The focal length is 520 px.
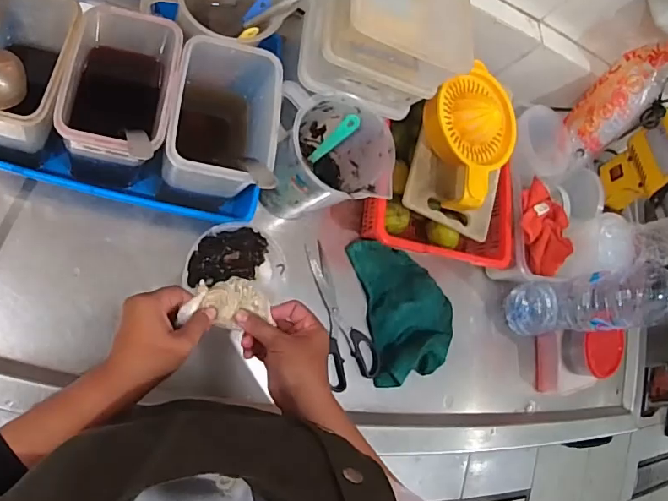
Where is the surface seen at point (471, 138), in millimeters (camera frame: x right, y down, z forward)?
(179, -137, 639)

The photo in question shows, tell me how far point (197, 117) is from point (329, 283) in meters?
0.275

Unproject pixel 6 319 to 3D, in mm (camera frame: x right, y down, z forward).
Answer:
(-364, 89, 505)

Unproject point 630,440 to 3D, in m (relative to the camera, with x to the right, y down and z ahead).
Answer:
(1.571, 1.002, 2.259)

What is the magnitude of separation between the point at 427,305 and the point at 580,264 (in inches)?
9.96

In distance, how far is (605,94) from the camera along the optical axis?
2.470 ft

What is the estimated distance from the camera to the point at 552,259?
74.9cm

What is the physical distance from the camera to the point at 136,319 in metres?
0.428

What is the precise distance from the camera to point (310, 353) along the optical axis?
482mm

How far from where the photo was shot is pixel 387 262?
72.0 cm

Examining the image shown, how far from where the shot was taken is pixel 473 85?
0.648m

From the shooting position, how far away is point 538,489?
1.862m

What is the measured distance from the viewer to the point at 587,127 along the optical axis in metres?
0.782

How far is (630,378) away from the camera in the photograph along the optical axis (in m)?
0.967
